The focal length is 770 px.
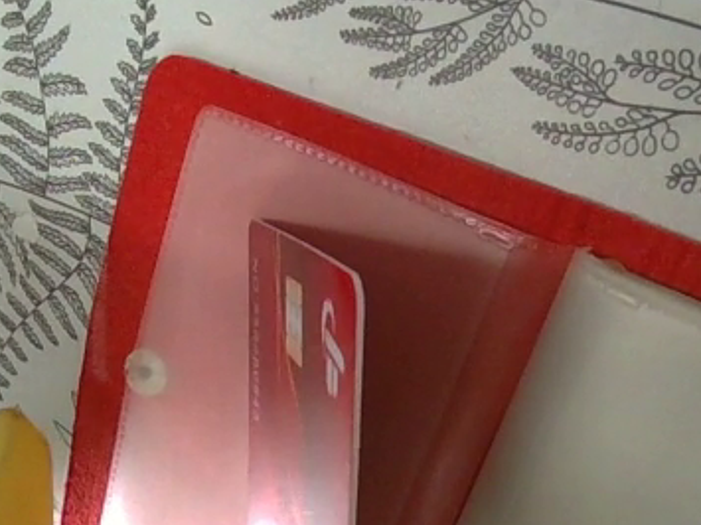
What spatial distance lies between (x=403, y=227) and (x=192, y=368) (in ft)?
0.152

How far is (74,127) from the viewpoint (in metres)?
0.143

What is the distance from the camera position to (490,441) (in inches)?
4.37

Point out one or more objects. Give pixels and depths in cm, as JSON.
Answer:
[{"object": "red card", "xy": [307, 397], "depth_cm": 10.5}]

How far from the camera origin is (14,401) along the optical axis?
0.527 ft

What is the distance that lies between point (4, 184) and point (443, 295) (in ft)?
0.312

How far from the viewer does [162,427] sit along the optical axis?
138 mm

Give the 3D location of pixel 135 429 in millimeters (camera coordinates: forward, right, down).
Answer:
(141, -40, 31)

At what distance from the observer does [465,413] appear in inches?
4.36

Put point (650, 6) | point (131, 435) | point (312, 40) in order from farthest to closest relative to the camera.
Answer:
point (131, 435) → point (312, 40) → point (650, 6)

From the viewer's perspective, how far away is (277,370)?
4.56 inches

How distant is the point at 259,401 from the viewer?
124 millimetres

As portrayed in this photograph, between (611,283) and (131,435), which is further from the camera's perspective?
(131,435)

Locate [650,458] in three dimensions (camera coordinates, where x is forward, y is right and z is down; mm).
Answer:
(103, 41, 27)

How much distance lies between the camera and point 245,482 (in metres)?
0.131

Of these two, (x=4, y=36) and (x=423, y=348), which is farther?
(x=4, y=36)

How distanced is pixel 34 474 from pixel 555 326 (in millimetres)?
87
